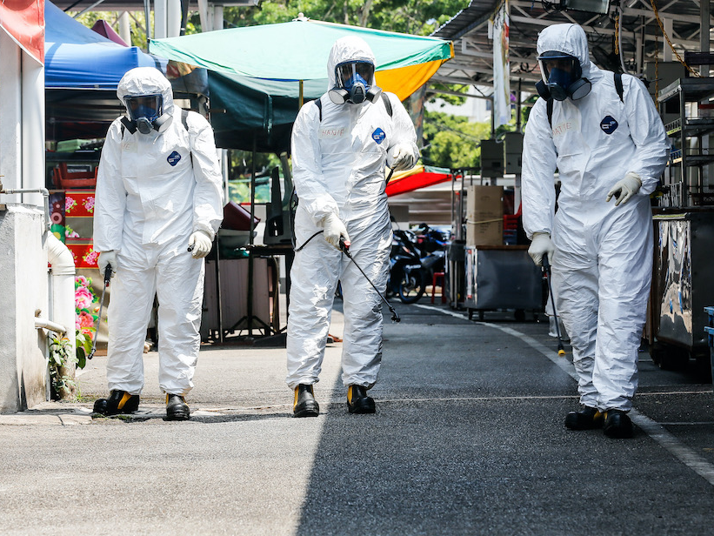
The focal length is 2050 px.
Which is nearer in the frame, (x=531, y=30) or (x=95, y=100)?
(x=95, y=100)

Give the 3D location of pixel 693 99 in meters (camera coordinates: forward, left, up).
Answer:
(19.14, -3.15, 1.57)

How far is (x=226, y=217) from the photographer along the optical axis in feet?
73.0

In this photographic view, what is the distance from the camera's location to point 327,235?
450 inches

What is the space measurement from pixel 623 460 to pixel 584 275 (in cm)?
223

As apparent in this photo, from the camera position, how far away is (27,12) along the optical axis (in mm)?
13154

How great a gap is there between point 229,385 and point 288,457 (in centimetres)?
540

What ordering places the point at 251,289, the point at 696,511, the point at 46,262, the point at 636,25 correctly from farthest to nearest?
the point at 636,25 → the point at 251,289 → the point at 46,262 → the point at 696,511

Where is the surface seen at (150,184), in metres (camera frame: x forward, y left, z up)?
(11.98, 1.20, 0.49)

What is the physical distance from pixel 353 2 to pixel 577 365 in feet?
147

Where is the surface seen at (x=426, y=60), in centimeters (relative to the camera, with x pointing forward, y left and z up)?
(1828, -62, 185)

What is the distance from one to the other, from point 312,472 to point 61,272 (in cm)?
572

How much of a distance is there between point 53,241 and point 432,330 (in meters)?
9.94

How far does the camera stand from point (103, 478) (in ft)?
28.5

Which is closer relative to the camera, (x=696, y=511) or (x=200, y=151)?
(x=696, y=511)

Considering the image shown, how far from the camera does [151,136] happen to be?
1200cm

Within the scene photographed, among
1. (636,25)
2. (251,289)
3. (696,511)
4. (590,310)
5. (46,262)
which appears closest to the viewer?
(696,511)

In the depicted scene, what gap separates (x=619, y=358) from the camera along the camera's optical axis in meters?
10.4

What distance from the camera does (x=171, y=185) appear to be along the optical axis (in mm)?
12007

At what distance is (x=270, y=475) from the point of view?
8.69m

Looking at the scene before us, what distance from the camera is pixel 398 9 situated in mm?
58213

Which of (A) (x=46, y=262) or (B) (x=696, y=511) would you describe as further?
(A) (x=46, y=262)

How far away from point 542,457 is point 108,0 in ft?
105
